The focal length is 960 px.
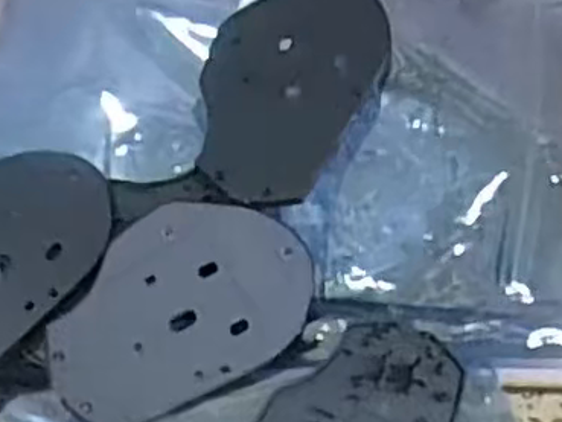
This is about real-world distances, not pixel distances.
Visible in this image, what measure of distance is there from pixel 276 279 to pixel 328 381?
0.047 meters

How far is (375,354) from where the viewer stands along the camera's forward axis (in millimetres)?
378

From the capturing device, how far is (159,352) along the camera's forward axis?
14.81 inches

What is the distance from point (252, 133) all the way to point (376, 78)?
5.8 centimetres

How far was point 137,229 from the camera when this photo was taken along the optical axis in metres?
0.381

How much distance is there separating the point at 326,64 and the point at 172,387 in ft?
0.502

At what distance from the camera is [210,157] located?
405 mm

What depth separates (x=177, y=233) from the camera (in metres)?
0.384

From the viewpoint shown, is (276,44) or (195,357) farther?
(276,44)

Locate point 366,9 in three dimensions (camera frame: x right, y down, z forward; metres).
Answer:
(0.036, -0.086, 0.426)

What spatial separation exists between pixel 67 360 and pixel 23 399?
37mm

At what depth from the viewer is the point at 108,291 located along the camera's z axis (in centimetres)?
37.3

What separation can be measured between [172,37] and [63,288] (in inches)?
5.25

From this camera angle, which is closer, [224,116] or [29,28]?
[224,116]

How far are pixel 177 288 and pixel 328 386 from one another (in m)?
0.071

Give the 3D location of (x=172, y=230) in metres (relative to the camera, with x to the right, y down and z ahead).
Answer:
(-0.043, 0.008, 0.383)

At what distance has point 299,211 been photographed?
1.396 feet

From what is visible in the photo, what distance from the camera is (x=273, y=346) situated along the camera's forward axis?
386 millimetres

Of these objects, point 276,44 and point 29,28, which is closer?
point 276,44

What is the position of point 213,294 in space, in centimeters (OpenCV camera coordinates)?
(-2.7, 3.4, 38.5)

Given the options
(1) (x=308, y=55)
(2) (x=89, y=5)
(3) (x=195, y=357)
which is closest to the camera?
(3) (x=195, y=357)

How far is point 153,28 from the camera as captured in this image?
45.5 centimetres

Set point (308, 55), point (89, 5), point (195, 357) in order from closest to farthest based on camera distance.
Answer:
point (195, 357), point (308, 55), point (89, 5)
